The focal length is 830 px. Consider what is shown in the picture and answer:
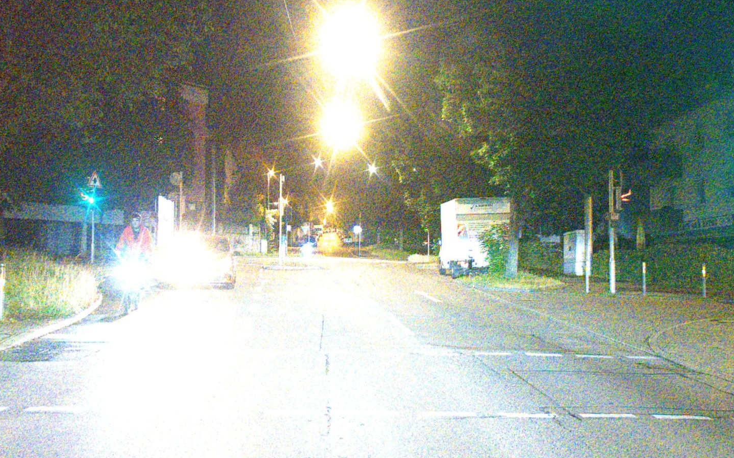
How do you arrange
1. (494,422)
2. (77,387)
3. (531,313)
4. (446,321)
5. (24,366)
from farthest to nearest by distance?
(531,313) → (446,321) → (24,366) → (77,387) → (494,422)

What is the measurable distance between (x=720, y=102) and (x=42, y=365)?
124ft

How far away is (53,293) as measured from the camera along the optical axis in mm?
14933

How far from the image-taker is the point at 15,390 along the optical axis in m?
8.27

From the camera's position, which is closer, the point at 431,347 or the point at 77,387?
the point at 77,387

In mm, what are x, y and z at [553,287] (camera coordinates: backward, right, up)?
(-25856, 5826, -1745)

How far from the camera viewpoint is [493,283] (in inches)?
1049

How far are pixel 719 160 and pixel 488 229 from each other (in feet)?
50.4

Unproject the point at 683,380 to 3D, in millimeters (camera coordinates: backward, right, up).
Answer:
(-9412, 3576, -1636)

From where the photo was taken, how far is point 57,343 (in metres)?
11.9

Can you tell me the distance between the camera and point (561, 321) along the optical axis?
1638cm

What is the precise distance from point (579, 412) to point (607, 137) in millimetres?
20508

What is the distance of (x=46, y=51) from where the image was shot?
17.2 m

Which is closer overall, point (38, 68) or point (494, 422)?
point (494, 422)

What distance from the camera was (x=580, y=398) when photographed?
8.12 m

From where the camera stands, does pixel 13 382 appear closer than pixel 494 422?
No

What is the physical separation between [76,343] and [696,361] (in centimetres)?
862

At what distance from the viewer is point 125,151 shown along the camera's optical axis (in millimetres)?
47515

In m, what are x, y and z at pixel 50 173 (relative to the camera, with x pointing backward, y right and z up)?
(-43.23, -16.66, 2.78)

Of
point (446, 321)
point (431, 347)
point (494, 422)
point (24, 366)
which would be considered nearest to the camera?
point (494, 422)

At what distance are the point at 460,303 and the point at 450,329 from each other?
5971 millimetres

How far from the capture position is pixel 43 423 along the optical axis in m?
6.76

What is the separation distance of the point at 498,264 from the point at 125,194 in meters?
27.9
